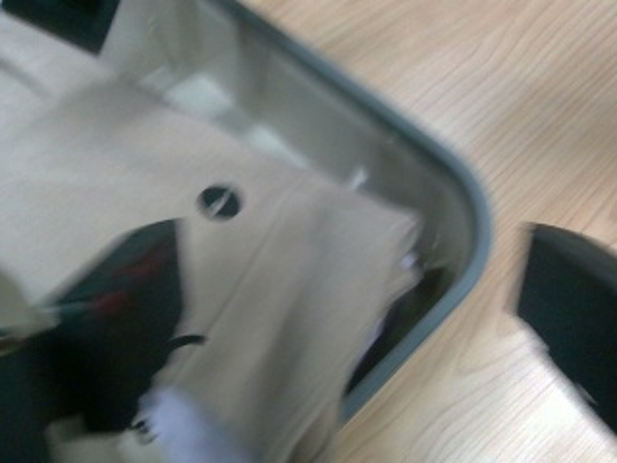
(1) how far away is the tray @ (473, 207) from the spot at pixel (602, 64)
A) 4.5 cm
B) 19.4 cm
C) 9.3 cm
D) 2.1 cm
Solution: B)
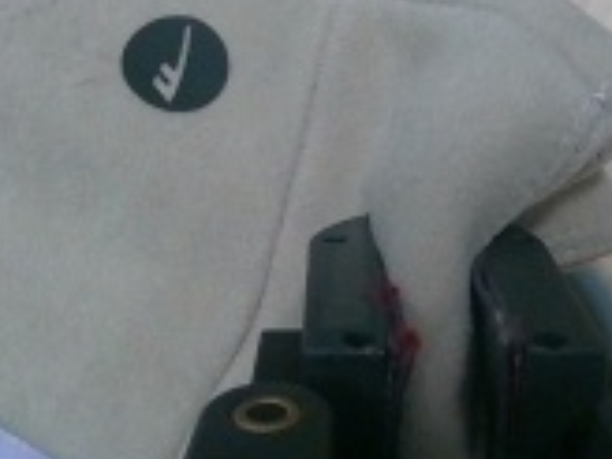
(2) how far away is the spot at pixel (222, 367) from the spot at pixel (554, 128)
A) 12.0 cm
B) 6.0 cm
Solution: B)
